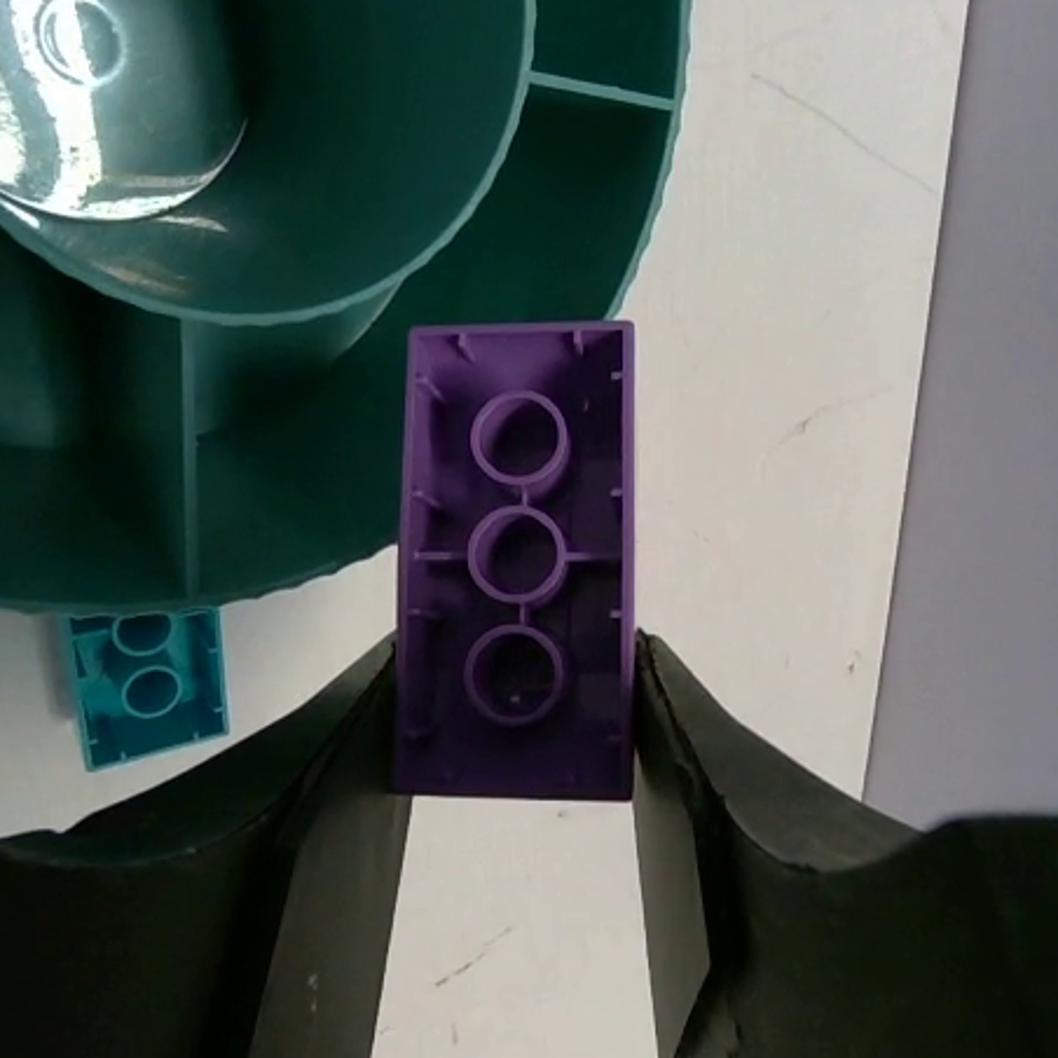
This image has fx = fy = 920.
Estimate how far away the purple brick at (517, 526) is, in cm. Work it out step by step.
Real size ≈ 6.3 cm
Edge pixels: (513, 798), (520, 327)
Size in pixels = sqrt((520 - 513)^2 + (798 - 327)^2) = 471 px
Depth = focal length * real size / size in pixels = 920 * 6.3 / 471 = 12.3 cm
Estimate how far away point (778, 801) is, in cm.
8.0
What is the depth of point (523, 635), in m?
0.124
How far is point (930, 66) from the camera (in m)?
0.305
